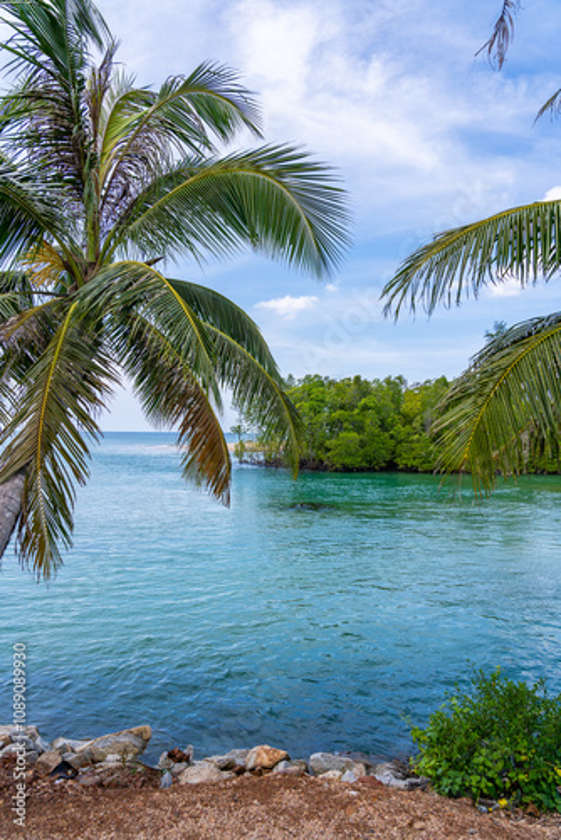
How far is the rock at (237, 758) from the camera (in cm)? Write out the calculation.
Opposite edges: (222, 769), (249, 749)
Physical span ≈ 33.0 cm
Apparent span = sqrt((249 - 222)^2 + (769 - 749)^2) = 34 px
Focal length ≈ 560 px
Distance = focal length * physical span / apparent span = 560 * 33.0 / 34 = 543.5 cm
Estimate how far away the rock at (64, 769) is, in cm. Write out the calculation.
Opposite edges: (49, 777), (66, 760)
Physical span ≈ 20.6 cm
Apparent span = sqrt((66 - 49)^2 + (777 - 760)^2) = 24 px
Distance = focal length * physical span / apparent span = 560 * 20.6 / 24 = 480.7 cm
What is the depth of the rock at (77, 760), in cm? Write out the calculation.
Opposite edges: (63, 760), (90, 760)
Physical span ≈ 24.6 cm
Apparent span = 90 - 63 = 27 px
Distance = focal length * physical span / apparent span = 560 * 24.6 / 27 = 510.2 cm
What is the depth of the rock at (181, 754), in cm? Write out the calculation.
Opposite edges: (166, 755), (192, 755)
Physical span ≈ 25.1 cm
Apparent span = 192 - 166 = 26 px
Distance = focal length * physical span / apparent span = 560 * 25.1 / 26 = 540.6 cm
